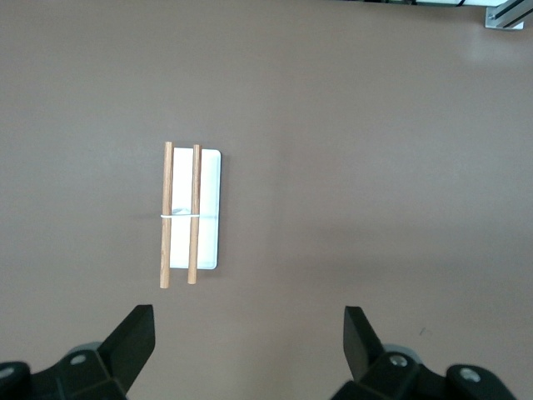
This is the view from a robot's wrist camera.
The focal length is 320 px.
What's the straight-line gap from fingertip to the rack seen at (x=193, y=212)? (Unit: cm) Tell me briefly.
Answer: That's about 40.4 cm.
